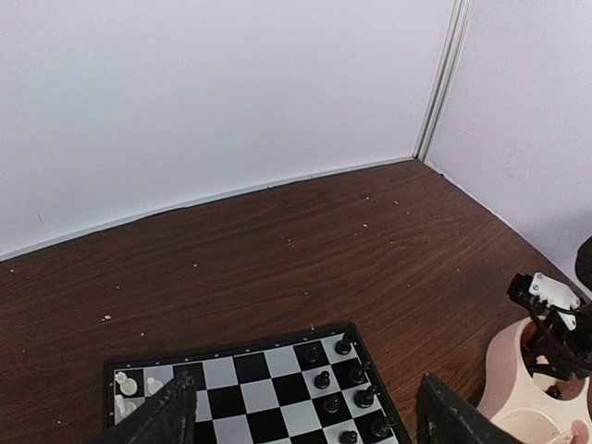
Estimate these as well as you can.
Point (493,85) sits 57.7 centimetres from the camera.
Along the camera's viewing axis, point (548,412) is 22.6 centimetres out.
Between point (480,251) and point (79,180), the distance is 68.7 centimetres.
